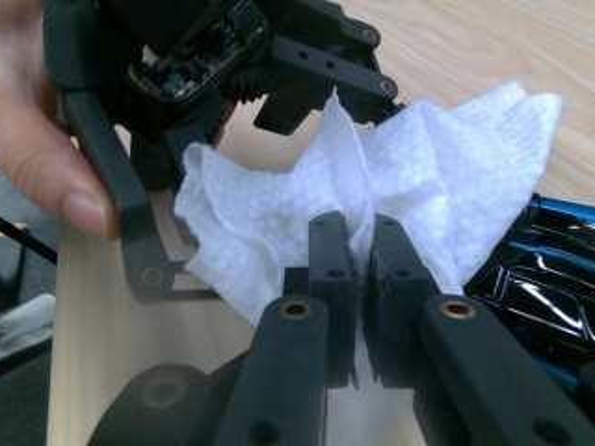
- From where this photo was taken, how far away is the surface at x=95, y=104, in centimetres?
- Close to 10.2 cm.
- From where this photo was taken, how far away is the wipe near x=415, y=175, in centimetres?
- Close to 9.8 cm.
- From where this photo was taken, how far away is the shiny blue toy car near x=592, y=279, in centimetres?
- Close to 9.7 cm.
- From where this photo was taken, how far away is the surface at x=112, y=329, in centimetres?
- Close to 16.4 cm.
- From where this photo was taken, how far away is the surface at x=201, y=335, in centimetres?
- Close to 15.2 cm.
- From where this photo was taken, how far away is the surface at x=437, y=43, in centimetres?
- Close to 23.8 cm.
